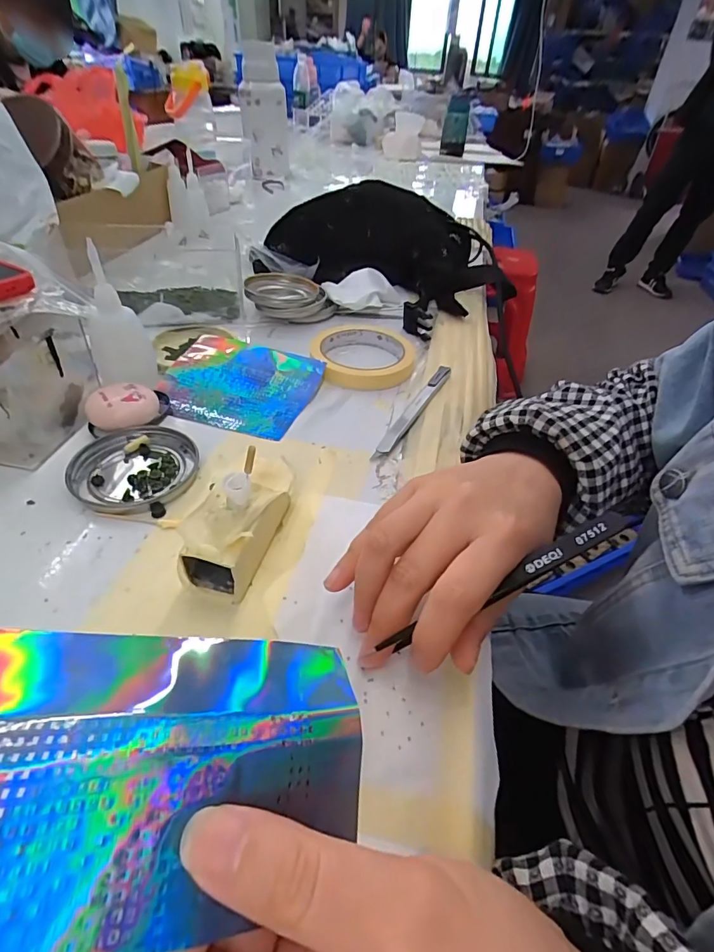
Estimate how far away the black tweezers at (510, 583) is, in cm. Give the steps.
Edges: (391, 652), (641, 504)
Actual size across the view ≈ 13.0 cm
Size in the image = sqrt((641 - 391)^2 + (652 - 504)^2) = 291 px
Focal length ≈ 460 px
Distance from the camera = focal length * actual size / size in the image = 460 * 13.0 / 291 = 20.5 cm
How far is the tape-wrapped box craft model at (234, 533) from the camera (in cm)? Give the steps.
Edges: (254, 445), (185, 584)
Actual size across the view ≈ 8.7 cm
Size in the image = sqrt((254 - 185)^2 + (584 - 445)^2) = 155 px
Distance from the camera = focal length * actual size / size in the image = 460 * 8.7 / 155 = 25.8 cm
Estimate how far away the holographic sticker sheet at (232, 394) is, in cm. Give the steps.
Edges: (168, 368), (310, 403)
Actual size across the view ≈ 12.3 cm
Size in the image = sqrt((310 - 168)^2 + (403 - 368)^2) = 146 px
Distance from the camera = focal length * actual size / size in the image = 460 * 12.3 / 146 = 38.8 cm
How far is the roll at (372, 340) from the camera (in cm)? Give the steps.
Edges: (310, 354), (415, 361)
Actual size across the view ≈ 10.0 cm
Size in the image = sqrt((415 - 310)^2 + (361 - 354)^2) = 105 px
Distance from the camera = focal length * actual size / size in the image = 460 * 10.0 / 105 = 43.8 cm
